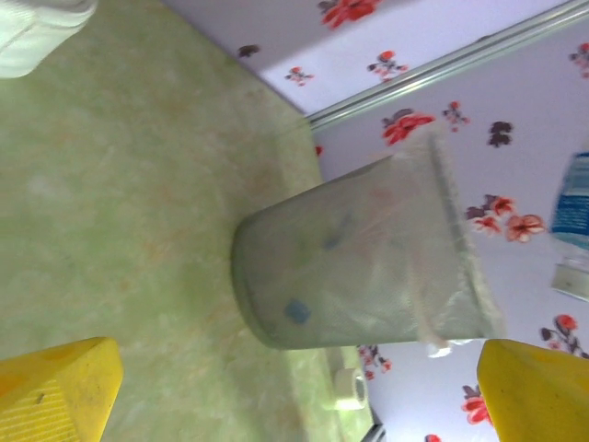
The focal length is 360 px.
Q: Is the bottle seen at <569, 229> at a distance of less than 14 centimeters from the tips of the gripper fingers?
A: no
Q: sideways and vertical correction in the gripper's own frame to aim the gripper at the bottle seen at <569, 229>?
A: right: 22.6 centimeters, down: 8.1 centimeters
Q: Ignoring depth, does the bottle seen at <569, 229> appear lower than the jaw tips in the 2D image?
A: no
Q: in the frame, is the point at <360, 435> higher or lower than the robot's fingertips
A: lower
